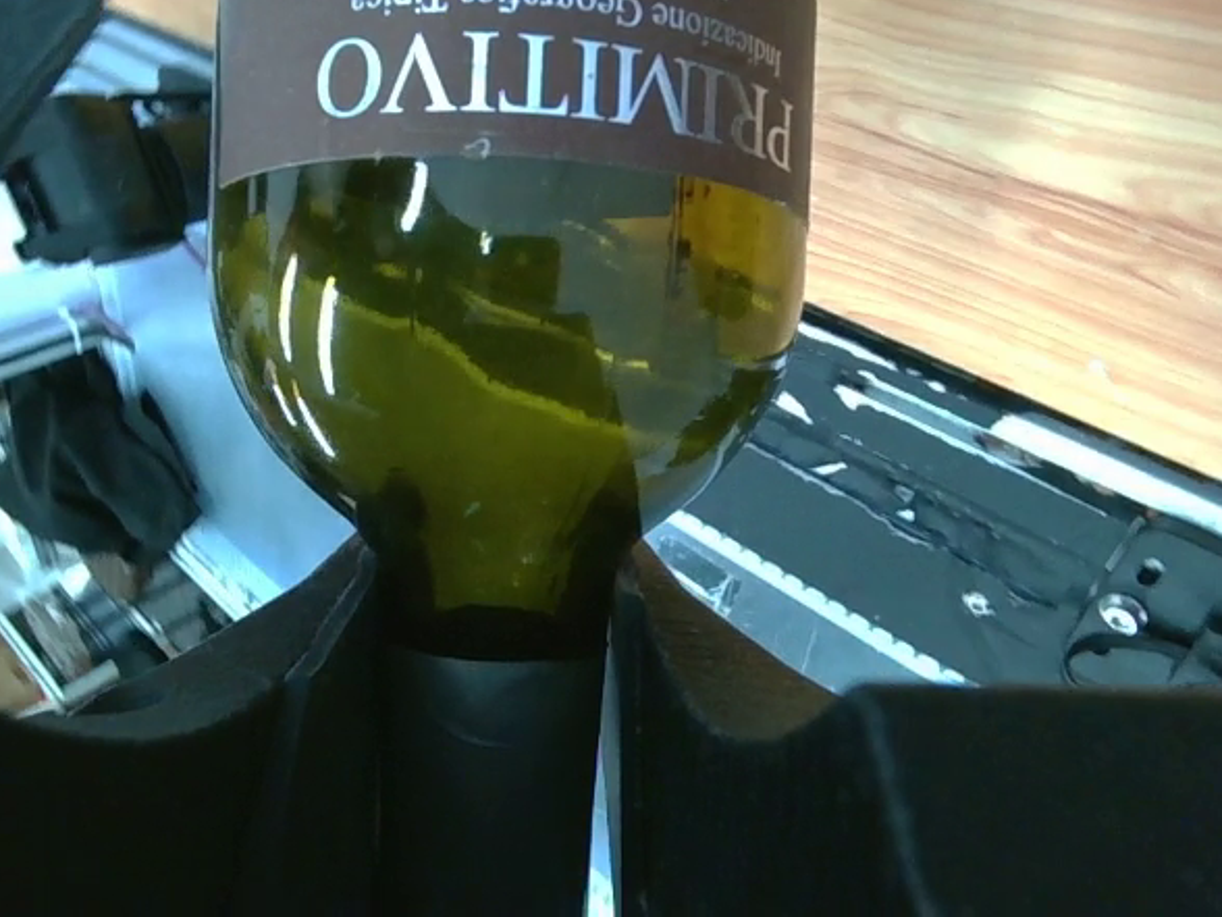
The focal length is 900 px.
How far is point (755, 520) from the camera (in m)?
0.406
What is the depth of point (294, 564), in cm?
78.6
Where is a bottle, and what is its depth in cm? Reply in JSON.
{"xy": [514, 117], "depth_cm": 9.5}
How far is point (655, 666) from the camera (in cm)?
8.2
